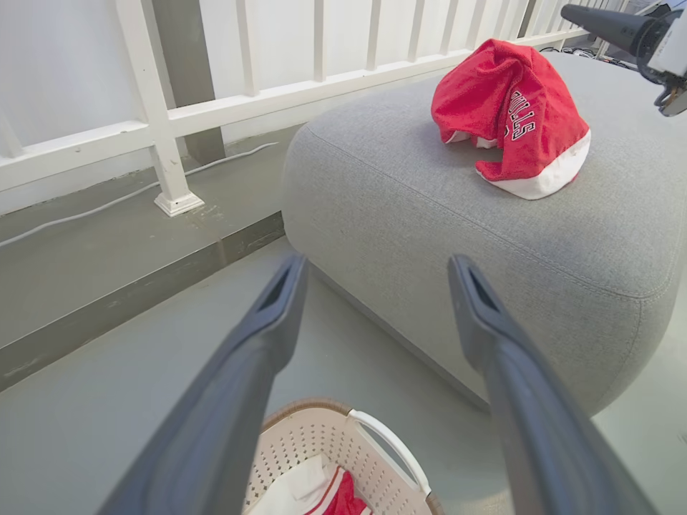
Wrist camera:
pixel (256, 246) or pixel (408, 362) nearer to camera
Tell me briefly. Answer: That's pixel (408, 362).
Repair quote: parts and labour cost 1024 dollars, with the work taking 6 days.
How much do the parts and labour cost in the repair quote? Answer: The parts and labour cost 1024 dollars.
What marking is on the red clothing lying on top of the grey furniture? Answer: It has white lettering with a dark outline.
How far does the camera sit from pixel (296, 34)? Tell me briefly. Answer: It's 96.3 centimeters away.
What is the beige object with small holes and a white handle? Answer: A laundry basket.
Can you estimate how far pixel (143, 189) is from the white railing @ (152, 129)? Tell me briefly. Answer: Roughly 19.9 centimeters.
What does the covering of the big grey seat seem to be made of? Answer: It seems to be made of woven fabric.
